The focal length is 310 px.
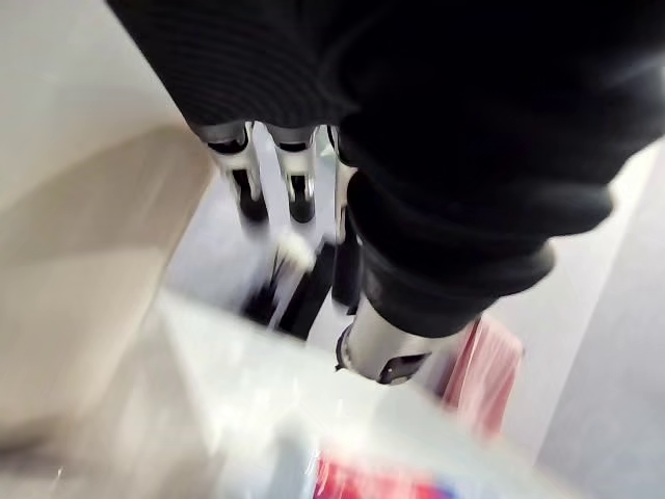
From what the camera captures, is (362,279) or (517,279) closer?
(517,279)

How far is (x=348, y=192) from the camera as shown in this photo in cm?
8.6

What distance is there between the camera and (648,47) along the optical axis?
3.4 centimetres

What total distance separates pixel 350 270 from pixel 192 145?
0.076 metres

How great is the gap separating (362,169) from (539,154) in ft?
0.103

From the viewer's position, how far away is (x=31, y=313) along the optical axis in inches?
3.84

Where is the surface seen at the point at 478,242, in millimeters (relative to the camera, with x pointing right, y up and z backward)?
(30, 4, -69)

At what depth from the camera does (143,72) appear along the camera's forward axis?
147 millimetres

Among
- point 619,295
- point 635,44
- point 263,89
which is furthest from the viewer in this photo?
point 619,295

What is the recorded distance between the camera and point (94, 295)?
0.109 m

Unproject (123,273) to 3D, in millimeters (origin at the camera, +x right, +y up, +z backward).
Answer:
(-77, -4, -111)

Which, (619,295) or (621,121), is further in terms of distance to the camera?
(619,295)

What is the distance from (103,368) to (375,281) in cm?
11.1

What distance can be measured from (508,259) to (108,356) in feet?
0.463

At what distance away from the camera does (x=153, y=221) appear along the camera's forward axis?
0.368 feet

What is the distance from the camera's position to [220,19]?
4.9 cm

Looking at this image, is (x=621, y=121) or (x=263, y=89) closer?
(x=621, y=121)

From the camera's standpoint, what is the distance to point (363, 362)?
0.449 feet

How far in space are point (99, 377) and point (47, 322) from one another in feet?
0.107

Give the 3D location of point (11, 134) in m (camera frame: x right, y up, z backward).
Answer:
(-0.110, 0.043, -0.102)

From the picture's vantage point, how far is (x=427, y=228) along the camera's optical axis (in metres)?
0.068

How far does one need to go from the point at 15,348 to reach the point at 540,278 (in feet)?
0.508

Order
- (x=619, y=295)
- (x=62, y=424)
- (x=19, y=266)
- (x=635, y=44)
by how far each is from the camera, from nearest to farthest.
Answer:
1. (x=635, y=44)
2. (x=19, y=266)
3. (x=62, y=424)
4. (x=619, y=295)
